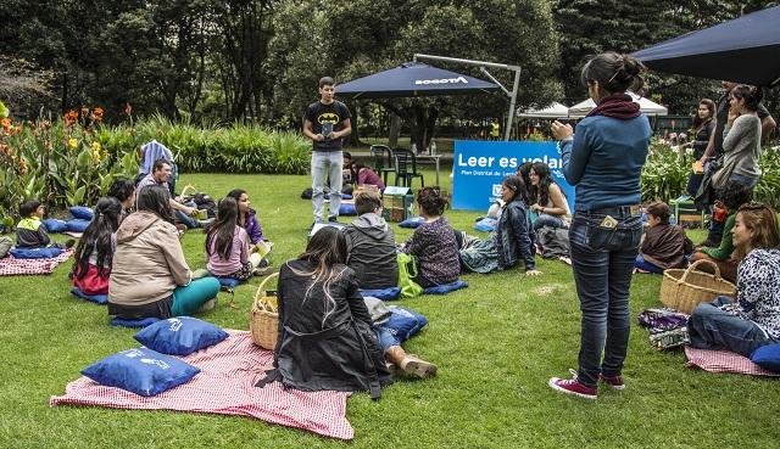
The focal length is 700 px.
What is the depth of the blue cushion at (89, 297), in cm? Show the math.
Edge pixels: (71, 292), (107, 299)
Physical size ~ 32.8 cm
Size in the image = sqrt((107 - 71)**2 + (299 - 292)**2) = 37 px
Distance from the camera = focal length * physical size / size in the image = 700 * 32.8 / 37 = 620.5 cm
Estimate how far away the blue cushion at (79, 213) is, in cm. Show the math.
Edge pixels: (68, 210), (93, 214)
Physical size ~ 36.1 cm
Size in the image = sqrt((93 - 68)**2 + (214 - 210)**2) = 25 px
Distance from the camera = focal length * physical size / size in the image = 700 * 36.1 / 25 = 1010.8 cm
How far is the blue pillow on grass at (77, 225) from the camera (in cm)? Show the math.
Edge pixels: (65, 222), (90, 223)
Physical size ~ 33.4 cm
Size in the image = sqrt((90 - 65)**2 + (223 - 222)**2) = 25 px
Distance from the camera = focal length * physical size / size in the image = 700 * 33.4 / 25 = 935.2 cm
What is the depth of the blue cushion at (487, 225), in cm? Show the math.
Edge pixels: (474, 225), (496, 225)
Physical size ~ 30.6 cm
Size in the image = 496 - 474 = 22 px
Distance from the camera = focal length * physical size / size in the image = 700 * 30.6 / 22 = 973.6 cm
